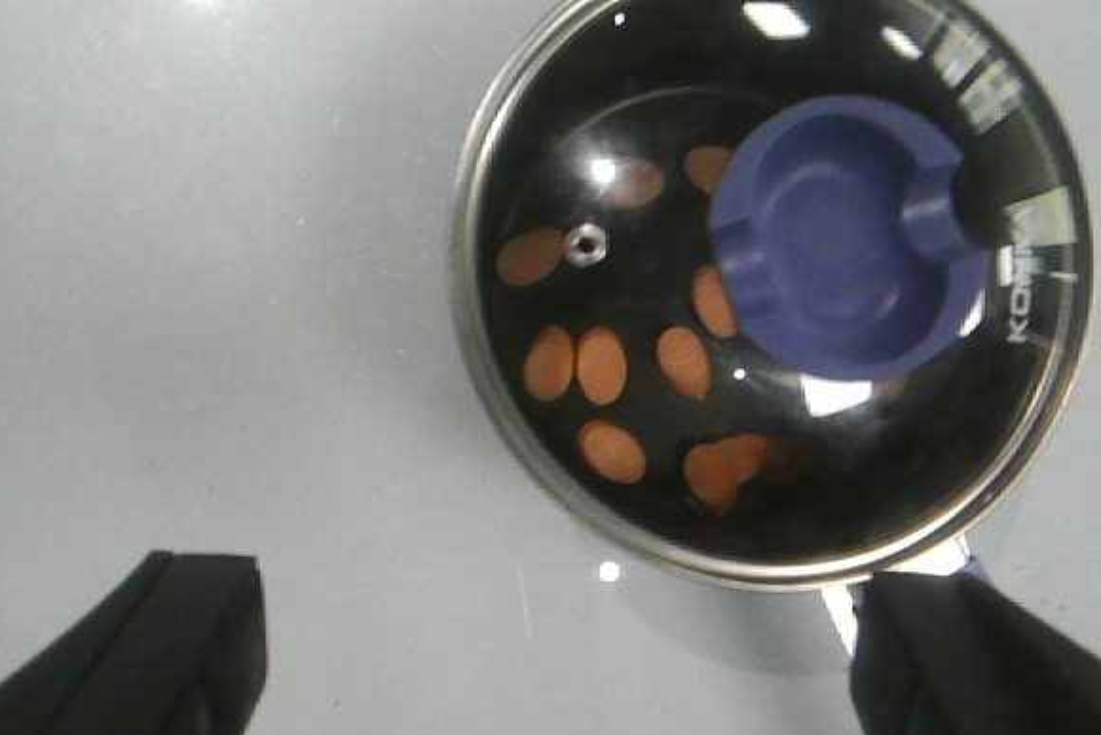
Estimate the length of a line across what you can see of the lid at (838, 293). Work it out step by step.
True span ~ 16.4 cm
Edge pixels: (456, 293), (1088, 293)
Span in the image = 1088 - 456 = 632 px
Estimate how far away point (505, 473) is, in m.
0.324
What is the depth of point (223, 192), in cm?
31.2
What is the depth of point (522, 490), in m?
0.325
